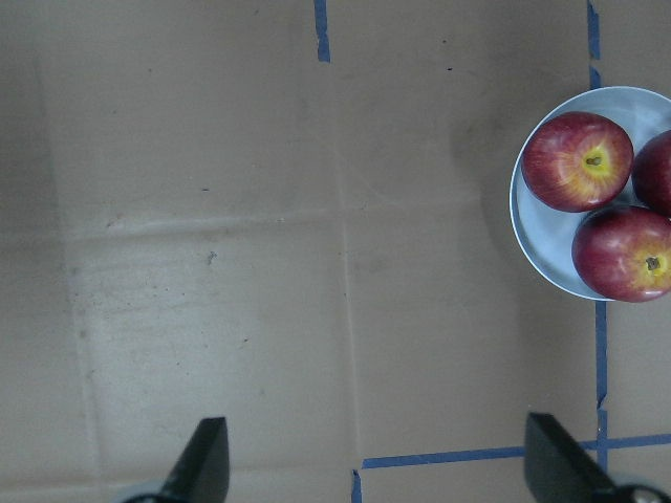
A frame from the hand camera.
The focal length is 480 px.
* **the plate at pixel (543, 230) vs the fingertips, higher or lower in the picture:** higher
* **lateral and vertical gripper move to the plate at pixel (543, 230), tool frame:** right by 16.6 centimetres and up by 5.3 centimetres
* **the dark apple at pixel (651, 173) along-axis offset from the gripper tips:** 23.2 centimetres
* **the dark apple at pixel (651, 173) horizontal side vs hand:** right
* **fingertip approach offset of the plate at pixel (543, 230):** 26.7 centimetres
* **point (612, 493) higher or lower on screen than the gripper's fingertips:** lower
